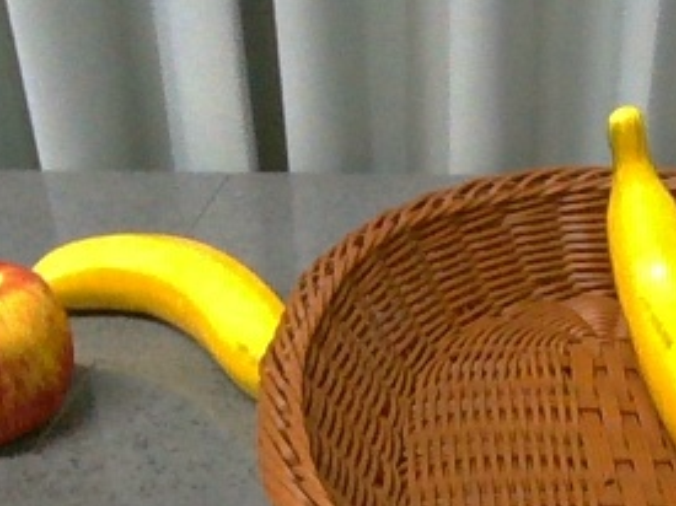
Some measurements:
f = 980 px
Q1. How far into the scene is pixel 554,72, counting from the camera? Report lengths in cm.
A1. Maybe 66.7 centimetres.

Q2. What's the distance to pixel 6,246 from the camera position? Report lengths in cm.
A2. 59.1 centimetres, roughly.

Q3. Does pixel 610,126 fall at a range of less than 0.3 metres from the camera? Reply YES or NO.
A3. NO

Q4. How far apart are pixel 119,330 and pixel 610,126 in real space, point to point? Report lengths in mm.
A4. Straight line: 247 millimetres.

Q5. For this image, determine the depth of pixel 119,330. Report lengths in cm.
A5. Its depth is about 48.0 centimetres.

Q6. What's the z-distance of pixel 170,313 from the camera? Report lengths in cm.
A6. Depth: 46.5 centimetres.

